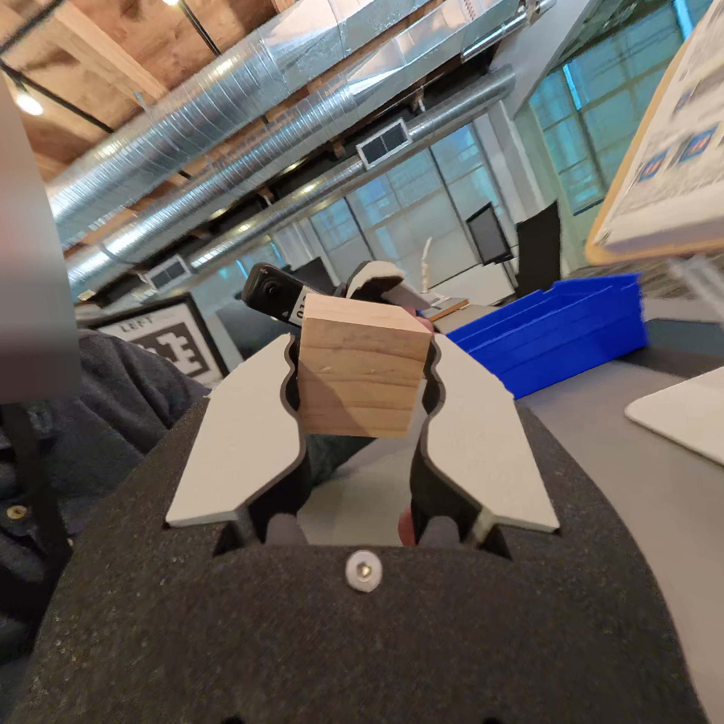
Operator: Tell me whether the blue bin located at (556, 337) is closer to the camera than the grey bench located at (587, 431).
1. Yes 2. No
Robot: 2. No
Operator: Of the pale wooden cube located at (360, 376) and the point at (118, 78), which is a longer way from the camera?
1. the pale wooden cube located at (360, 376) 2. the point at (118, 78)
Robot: 2. the point at (118, 78)
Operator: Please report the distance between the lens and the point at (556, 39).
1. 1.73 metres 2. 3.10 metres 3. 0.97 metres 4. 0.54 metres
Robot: 2. 3.10 metres
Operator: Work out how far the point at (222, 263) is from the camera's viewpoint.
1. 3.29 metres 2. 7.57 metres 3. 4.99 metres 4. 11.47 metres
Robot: 3. 4.99 metres
